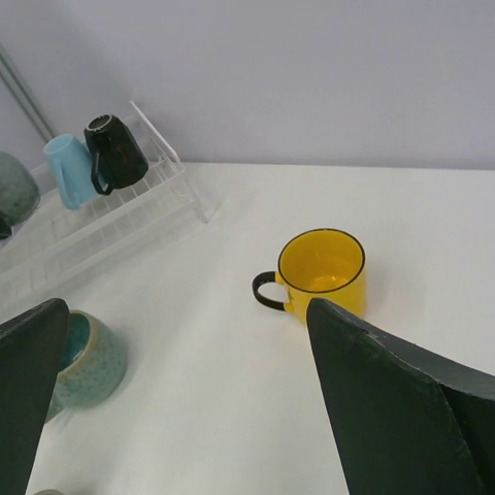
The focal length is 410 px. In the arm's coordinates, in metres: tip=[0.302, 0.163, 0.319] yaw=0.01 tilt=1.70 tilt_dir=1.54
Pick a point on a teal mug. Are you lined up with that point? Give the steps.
Teal mug: at (86, 359)
Where the gripper would land if it went straight down: below the picture
Offset right in the picture ≈ -0.199 m
Offset up in the picture ≈ 0.151 m
Picture right, in the arm's axes = (cos(yaw), sin(yaw)) = (cos(0.01), sin(0.01)) = (1.000, 0.010)
Picture up, in the arm's axes = (-sin(yaw), cos(yaw)) = (-0.010, 1.000)
Move = offset right × picture right + offset up × picture up = -0.199 × (1.000, 0.010) + 0.151 × (-0.010, 1.000) = (-0.201, 0.149) m
Target = tip + move = (0.302, 0.163) + (-0.201, 0.149) = (0.101, 0.312) m
Length of the move = √((-0.201)² + 0.149²) = 0.250 m
Lined up (within 0.02 m)? 0.250 ≥ 0.02, so no
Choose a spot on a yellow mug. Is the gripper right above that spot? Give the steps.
Yellow mug: at (323, 270)
Where the gripper would land if it went straight down: below the picture
Offset right in the picture ≈ 0.074 m
Offset up in the picture ≈ 0.241 m
Picture right, in the arm's axes = (cos(yaw), sin(yaw)) = (cos(0.01), sin(0.01)) = (1.000, 0.010)
Picture up, in the arm's axes = (-sin(yaw), cos(yaw)) = (-0.010, 1.000)
Move = offset right × picture right + offset up × picture up = 0.074 × (1.000, 0.010) + 0.241 × (-0.010, 1.000) = (0.072, 0.242) m
Target = tip + move = (0.302, 0.163) + (0.072, 0.242) = (0.374, 0.405) m
Length of the move = √(0.072² + 0.242²) = 0.252 m
Lined up (within 0.02 m)? 0.252 ≥ 0.02, so no
